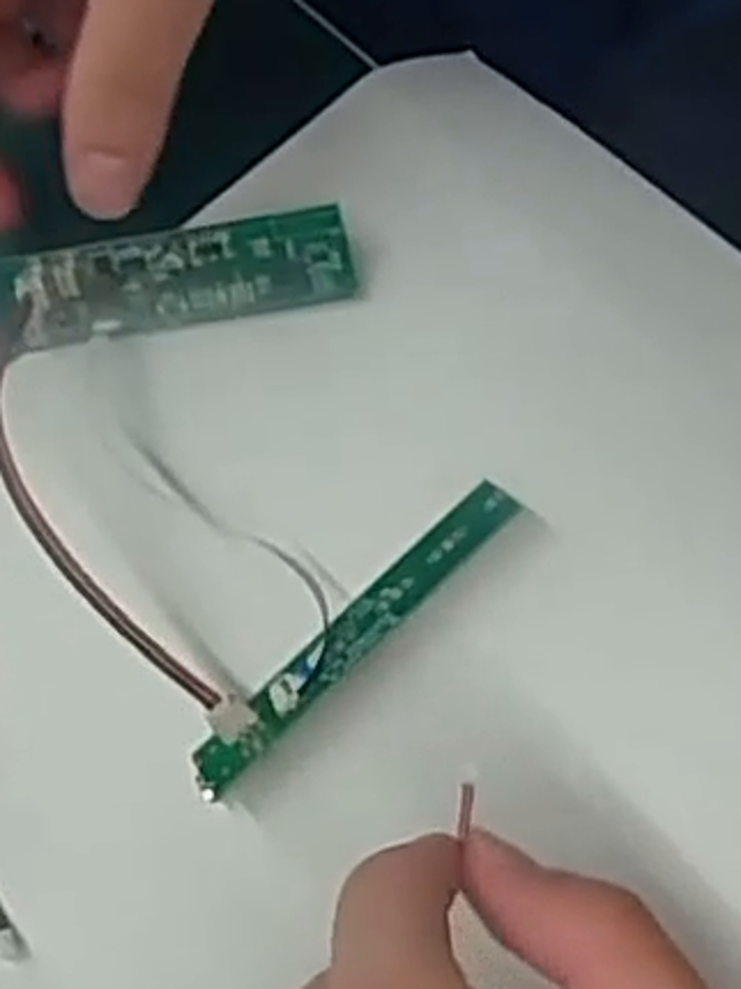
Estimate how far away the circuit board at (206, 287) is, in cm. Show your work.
Edge pixels: (19, 302), (351, 247)
Real size ~ 7.5 cm
Size in the image = sqrt((351 - 19)**2 + (302 - 247)**2) = 337 px
Focal length ~ 1390 px
Distance = focal length * real size / size in the image = 1390 * 7.5 / 337 = 30.9 cm
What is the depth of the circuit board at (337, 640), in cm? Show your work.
Edge pixels: (196, 784), (504, 490)
Real size ~ 8.6 cm
Size in the image = sqrt((504 - 196)**2 + (784 - 490)**2) = 426 px
Distance = focal length * real size / size in the image = 1390 * 8.6 / 426 = 28.1 cm
